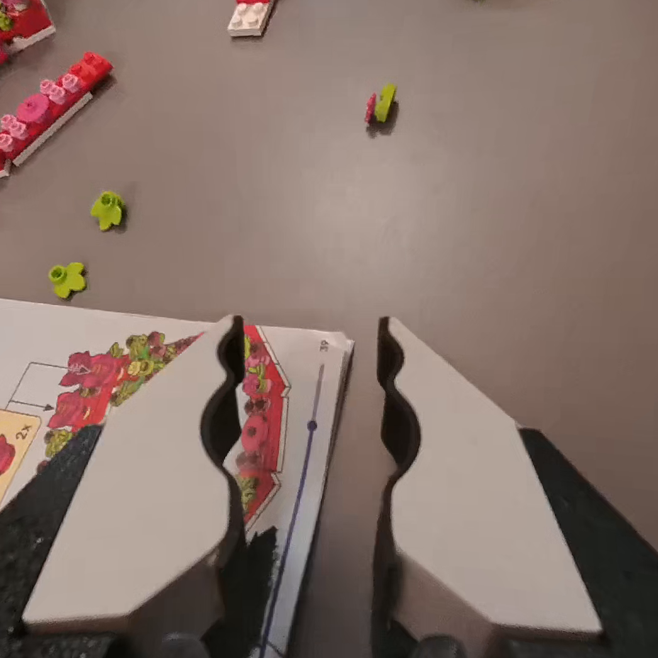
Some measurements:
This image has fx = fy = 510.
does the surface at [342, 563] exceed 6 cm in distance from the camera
yes

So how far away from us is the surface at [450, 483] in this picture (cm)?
8.1 cm

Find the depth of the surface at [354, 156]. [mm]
202 mm

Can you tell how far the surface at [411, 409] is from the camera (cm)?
9.8 cm

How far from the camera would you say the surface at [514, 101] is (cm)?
20.0 cm

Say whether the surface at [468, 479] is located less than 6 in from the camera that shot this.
yes

